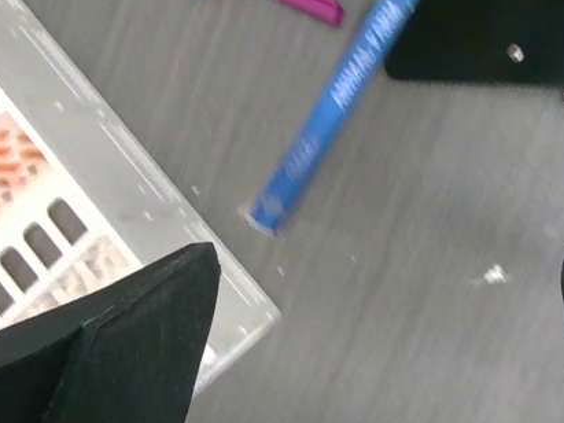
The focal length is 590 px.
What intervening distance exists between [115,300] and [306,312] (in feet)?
0.844

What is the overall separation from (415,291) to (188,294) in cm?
22.5

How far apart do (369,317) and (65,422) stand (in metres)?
0.273

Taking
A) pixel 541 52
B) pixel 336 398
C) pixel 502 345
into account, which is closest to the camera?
pixel 541 52

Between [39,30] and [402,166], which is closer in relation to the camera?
[402,166]

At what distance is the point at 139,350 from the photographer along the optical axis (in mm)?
114

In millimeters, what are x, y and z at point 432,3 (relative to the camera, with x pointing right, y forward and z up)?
(85, 321, 118)

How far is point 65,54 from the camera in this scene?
1.341 ft

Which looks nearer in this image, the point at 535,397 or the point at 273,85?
the point at 535,397

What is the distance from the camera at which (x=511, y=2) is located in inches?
12.05

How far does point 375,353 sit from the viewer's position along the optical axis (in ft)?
1.145

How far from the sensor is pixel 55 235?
413mm

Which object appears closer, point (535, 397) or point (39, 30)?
point (535, 397)

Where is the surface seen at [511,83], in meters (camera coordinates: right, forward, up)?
(0.125, 0.307, 0.071)

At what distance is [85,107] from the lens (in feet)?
1.227

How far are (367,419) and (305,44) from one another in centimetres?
22.6

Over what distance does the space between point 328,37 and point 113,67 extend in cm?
14.2

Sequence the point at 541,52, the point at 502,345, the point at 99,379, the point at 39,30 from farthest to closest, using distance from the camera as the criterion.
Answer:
the point at 39,30
the point at 502,345
the point at 541,52
the point at 99,379

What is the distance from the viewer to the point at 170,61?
1.265ft

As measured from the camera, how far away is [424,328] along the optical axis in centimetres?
33.8

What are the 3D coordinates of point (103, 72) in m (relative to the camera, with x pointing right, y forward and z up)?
(-0.111, 0.402, 0.089)

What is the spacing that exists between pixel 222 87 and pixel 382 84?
0.099m

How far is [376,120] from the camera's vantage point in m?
0.343
